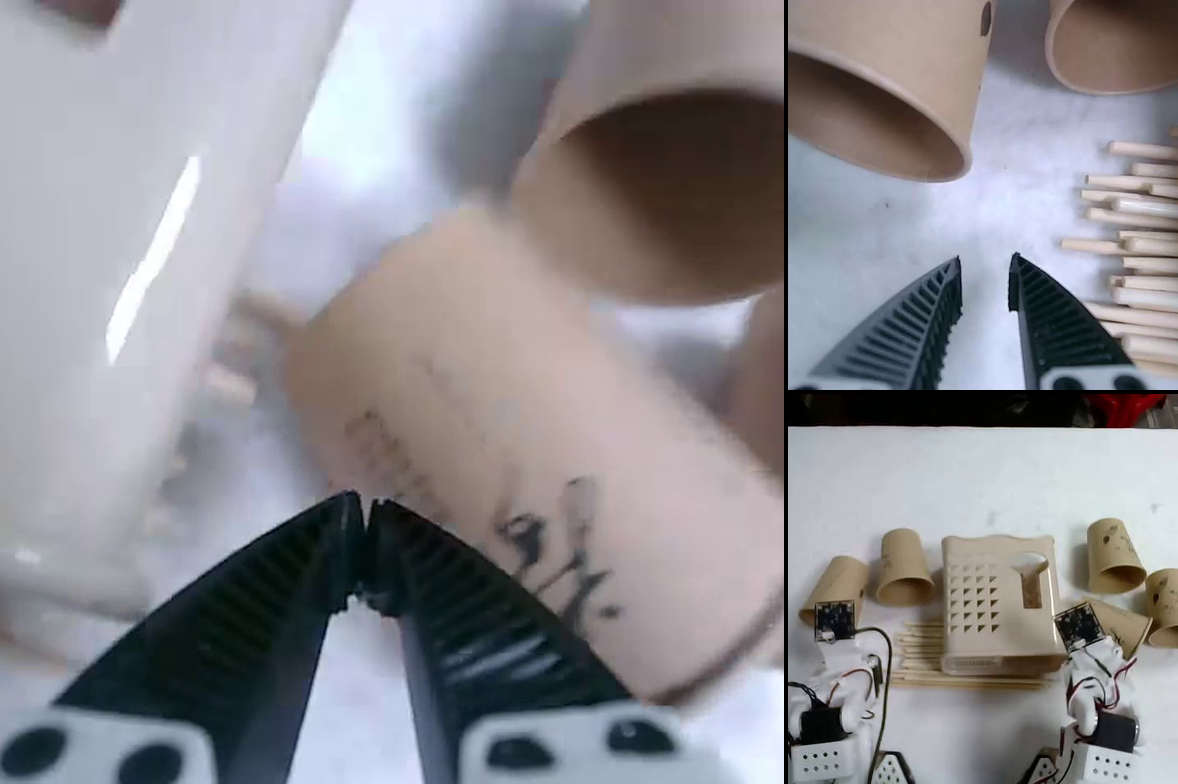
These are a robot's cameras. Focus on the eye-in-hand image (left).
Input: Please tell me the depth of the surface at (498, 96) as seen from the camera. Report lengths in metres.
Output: Approx. 0.208 metres.
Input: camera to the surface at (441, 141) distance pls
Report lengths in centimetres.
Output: Approx. 19.8 centimetres.
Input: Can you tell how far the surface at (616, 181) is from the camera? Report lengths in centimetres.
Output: Approx. 21.1 centimetres.
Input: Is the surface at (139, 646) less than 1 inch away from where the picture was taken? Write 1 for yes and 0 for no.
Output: 0
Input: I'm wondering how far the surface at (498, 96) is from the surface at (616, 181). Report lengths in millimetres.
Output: Approx. 41 millimetres.
